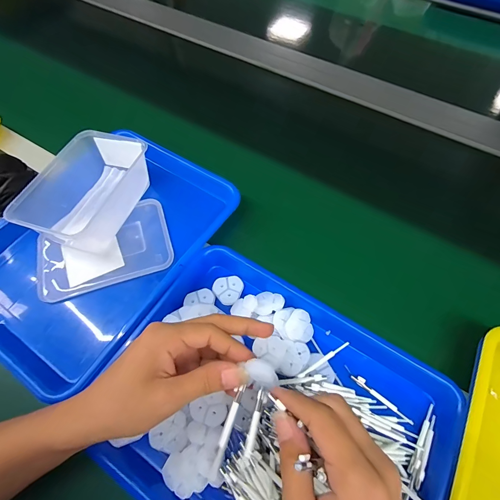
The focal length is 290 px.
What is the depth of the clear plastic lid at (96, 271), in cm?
39.3
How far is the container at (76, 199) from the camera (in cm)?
40.4
